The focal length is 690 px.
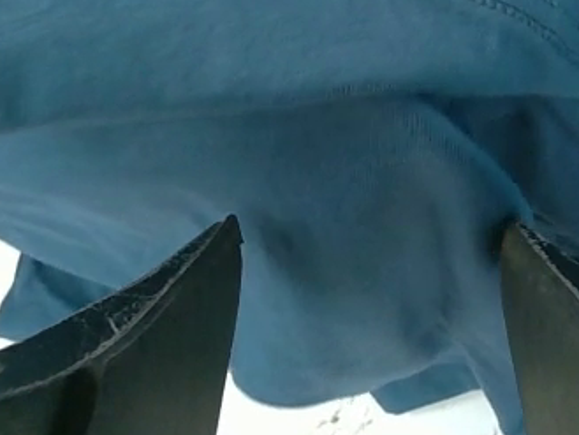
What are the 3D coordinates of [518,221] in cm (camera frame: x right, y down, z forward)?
(4.7, 0.1, 13.8)

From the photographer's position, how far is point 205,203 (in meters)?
0.147

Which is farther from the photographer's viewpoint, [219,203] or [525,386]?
[219,203]

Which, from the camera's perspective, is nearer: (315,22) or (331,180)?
(315,22)

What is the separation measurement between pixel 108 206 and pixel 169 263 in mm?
42

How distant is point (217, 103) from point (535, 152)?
0.219 ft

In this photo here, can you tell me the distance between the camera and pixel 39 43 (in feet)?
0.329

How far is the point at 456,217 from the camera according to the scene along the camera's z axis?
14.0 cm

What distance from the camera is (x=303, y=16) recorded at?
0.106m

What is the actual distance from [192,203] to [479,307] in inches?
2.89

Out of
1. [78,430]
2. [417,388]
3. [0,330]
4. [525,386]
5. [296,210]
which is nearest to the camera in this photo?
[78,430]

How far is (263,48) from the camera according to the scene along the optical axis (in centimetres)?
10.6

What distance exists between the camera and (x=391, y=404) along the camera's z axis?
39.9 centimetres

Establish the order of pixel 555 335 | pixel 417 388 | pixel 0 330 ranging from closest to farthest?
pixel 555 335
pixel 417 388
pixel 0 330

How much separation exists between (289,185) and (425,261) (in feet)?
0.126

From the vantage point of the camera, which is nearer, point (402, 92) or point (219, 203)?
point (402, 92)

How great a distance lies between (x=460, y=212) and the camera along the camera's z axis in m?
0.139

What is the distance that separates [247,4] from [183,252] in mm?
46

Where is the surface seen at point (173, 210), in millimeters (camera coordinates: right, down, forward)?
(-25, -2, 153)

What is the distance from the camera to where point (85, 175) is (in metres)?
0.143

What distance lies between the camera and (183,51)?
10.4 cm

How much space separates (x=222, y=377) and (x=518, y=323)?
55 millimetres

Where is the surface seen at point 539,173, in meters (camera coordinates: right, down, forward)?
(0.053, -0.009, 0.140)
